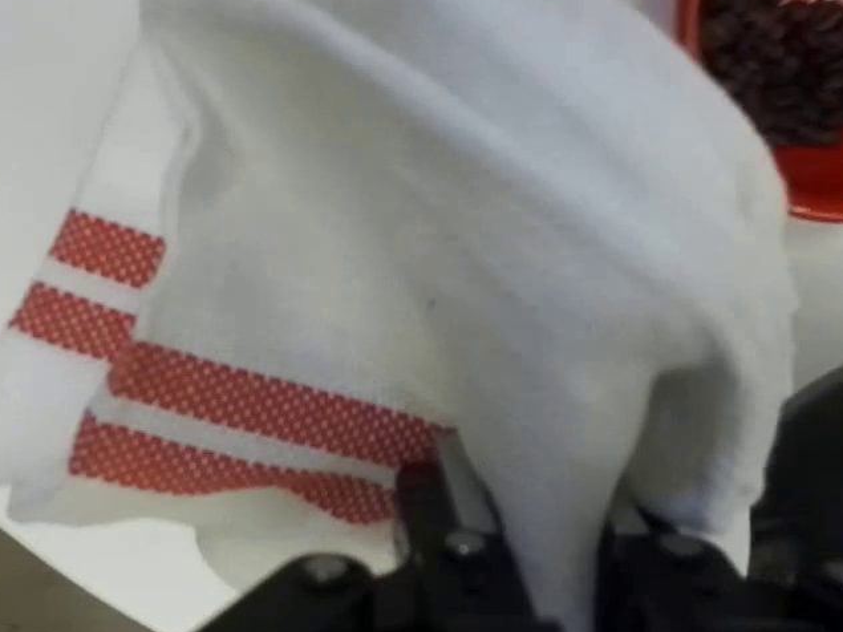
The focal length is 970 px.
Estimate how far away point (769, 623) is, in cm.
10.5
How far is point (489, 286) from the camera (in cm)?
14.6
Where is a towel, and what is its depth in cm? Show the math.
Position in the image: (421, 231)
Opposite edges: (91, 169), (790, 374)
Span in pixels = sqrt((790 - 91)^2 + (374 - 169)^2) = 728 px
Real span: about 11.3 cm
Distance from the camera = focal length * real span / span in pixels = 970 * 11.3 / 728 = 15.1 cm
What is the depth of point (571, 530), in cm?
14.0
